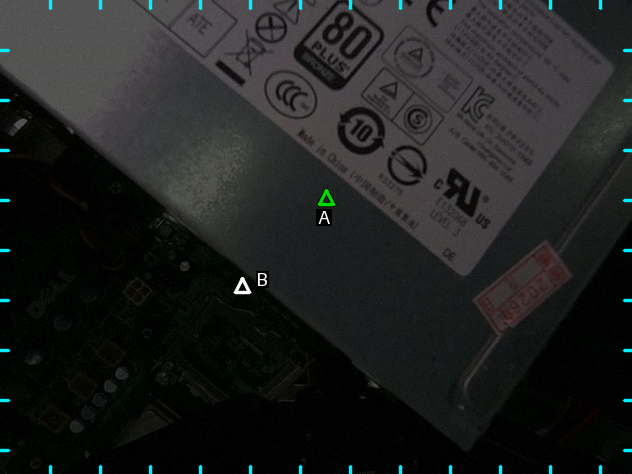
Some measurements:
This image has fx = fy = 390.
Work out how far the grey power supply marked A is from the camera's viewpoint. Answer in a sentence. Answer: The distance between the lens and the grey power supply marked A is 55 mm.
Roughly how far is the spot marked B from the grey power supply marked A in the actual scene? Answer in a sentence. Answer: As the crow flies, the spot marked B to the grey power supply marked A is 145 mm.
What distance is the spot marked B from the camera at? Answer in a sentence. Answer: The range from the camera to the spot marked B is 192 mm.
